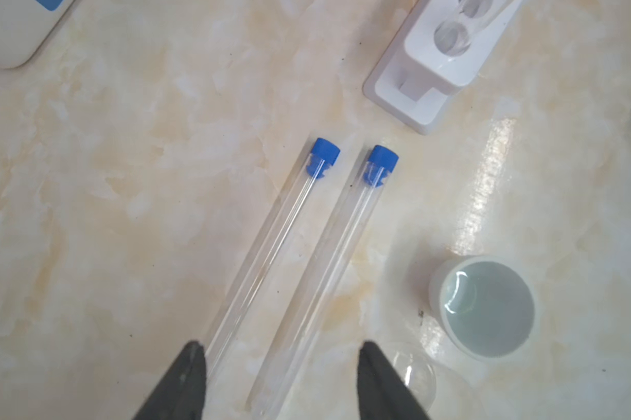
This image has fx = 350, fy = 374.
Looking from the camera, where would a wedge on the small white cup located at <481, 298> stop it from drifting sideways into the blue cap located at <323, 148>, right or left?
left
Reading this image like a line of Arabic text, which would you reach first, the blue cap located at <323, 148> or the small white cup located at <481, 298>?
the small white cup
